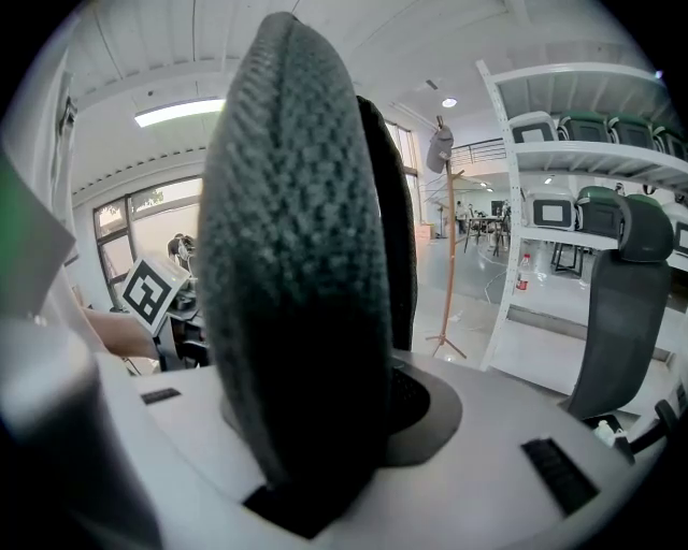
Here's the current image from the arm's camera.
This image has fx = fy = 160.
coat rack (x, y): <450, 251>
